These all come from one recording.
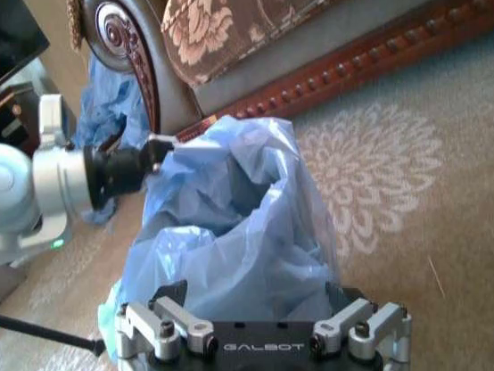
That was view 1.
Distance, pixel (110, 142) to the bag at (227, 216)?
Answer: 1.31 m
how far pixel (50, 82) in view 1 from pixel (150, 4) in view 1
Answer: 1.75 m
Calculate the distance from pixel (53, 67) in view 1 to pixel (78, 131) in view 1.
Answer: 0.78 m
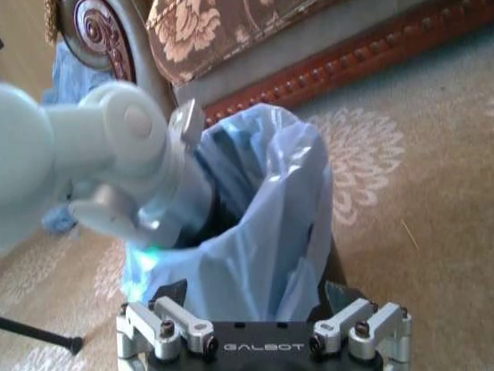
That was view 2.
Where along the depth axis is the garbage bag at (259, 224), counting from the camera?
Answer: 0.25 m
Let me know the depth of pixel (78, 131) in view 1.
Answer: 1.56 m
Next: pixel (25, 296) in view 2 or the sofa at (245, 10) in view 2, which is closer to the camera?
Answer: The sofa at (245, 10) in view 2
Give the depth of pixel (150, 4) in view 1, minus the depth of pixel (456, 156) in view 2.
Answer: 0.26 m
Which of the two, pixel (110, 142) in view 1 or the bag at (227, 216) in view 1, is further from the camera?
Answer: Pixel (110, 142) in view 1
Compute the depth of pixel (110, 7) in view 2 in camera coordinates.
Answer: 0.87 m
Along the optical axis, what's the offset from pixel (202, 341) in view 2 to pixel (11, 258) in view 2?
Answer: 1.25 m
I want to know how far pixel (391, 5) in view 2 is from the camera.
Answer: 0.73 m
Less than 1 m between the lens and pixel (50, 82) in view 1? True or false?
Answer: False
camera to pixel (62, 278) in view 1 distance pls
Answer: 1.19 m
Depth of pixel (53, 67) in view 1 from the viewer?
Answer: 2.03 m
